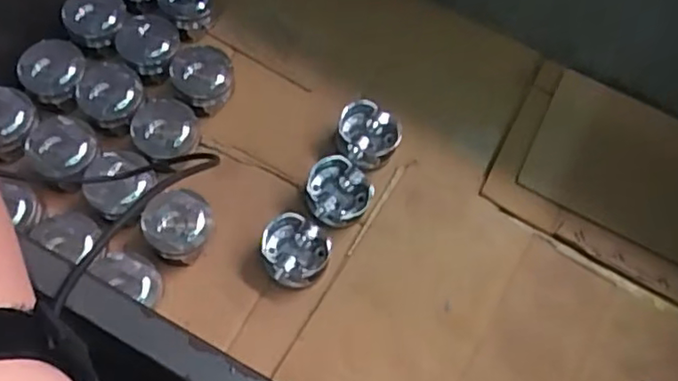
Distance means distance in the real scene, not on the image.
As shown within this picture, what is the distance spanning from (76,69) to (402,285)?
518 mm

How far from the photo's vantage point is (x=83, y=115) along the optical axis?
822 millimetres

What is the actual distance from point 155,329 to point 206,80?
1.934ft

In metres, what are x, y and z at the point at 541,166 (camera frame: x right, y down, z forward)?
(0.284, -0.034, 0.878)

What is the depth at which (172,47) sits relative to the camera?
0.875 metres

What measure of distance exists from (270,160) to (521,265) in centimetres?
36.5

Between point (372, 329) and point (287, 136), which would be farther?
point (287, 136)

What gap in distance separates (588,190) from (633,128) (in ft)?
0.403

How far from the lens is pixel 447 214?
832 mm

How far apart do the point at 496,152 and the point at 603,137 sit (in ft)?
0.523

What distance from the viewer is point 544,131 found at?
2.943 feet

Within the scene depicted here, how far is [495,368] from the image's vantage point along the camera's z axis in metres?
0.777

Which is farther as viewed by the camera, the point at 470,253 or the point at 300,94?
the point at 300,94

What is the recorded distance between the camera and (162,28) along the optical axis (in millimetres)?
862

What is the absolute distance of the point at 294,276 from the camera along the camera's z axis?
0.752 meters

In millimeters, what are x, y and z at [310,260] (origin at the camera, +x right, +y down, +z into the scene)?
(-37, 88, 791)

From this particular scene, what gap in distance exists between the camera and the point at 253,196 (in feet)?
2.732

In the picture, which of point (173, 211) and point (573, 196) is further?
point (573, 196)

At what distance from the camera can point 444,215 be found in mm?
829

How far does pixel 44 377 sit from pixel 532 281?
0.698m

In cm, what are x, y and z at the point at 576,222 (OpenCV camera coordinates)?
(32.2, 4.3, 84.9)
